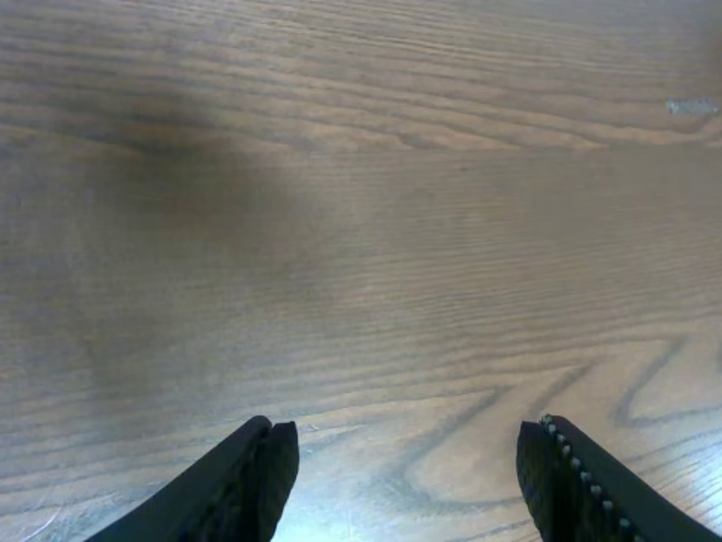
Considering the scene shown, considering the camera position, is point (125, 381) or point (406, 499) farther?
point (406, 499)

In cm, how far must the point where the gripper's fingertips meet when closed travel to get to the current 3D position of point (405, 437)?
22.3

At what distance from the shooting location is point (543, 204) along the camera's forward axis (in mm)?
384

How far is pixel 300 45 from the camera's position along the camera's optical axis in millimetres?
347

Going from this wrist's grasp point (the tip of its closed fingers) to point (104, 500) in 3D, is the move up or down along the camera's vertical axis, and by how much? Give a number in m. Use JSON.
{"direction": "down", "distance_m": 0.079}

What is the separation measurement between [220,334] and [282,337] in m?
0.04

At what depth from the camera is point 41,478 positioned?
0.811 feet

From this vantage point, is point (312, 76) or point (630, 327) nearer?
point (312, 76)

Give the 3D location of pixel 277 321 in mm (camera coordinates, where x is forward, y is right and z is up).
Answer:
(298, -49, -30)

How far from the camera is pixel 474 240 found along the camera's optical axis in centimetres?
35.5

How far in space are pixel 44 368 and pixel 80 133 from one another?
12.9 centimetres

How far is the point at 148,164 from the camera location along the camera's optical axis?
0.973 ft

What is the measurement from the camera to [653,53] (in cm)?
47.8

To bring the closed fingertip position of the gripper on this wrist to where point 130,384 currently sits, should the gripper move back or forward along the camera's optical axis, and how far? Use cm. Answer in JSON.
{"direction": "forward", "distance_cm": 17.3}

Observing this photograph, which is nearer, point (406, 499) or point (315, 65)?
point (406, 499)

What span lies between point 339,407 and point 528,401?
0.456 ft

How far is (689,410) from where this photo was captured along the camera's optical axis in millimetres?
384

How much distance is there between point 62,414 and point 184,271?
0.09m

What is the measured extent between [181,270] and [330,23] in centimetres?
20.9

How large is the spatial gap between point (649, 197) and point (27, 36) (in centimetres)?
47.6

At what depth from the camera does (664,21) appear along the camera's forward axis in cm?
49.8

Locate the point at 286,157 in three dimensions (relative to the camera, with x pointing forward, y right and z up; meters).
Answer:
(0.324, -0.047, 0.074)

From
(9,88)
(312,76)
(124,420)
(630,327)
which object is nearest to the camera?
(124,420)

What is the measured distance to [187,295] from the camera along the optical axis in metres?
0.29

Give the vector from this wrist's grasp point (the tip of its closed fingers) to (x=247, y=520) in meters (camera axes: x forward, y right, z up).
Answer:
(-0.011, -0.028, -0.008)

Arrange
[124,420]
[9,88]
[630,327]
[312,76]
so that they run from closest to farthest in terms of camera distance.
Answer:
[124,420]
[9,88]
[312,76]
[630,327]

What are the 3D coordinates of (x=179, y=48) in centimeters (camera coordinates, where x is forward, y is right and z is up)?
(31.9, -11.3, 14.0)
